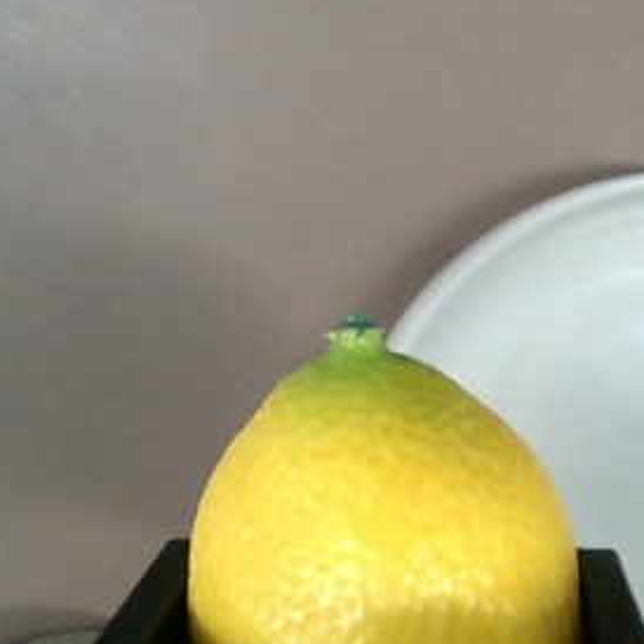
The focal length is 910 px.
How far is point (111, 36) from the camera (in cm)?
26.9
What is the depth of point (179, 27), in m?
0.269
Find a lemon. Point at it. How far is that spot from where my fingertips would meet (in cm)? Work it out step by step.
Where the fingertips would meet: at (392, 613), depth ≈ 16.4 cm
Lemon: at (386, 558), depth ≈ 12.4 cm
Ahead = object depth − fingertip depth = 12.4 − 16.4 = -4.0 cm
Right of the fingertips ≈ 0.2 cm
Down from the fingertips ≈ -2.3 cm
Distance = √(ahead² + right² + down²) = √((-4.0)² + 0.2² + (-2.3)²) = 4.6 cm
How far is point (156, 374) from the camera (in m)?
0.281
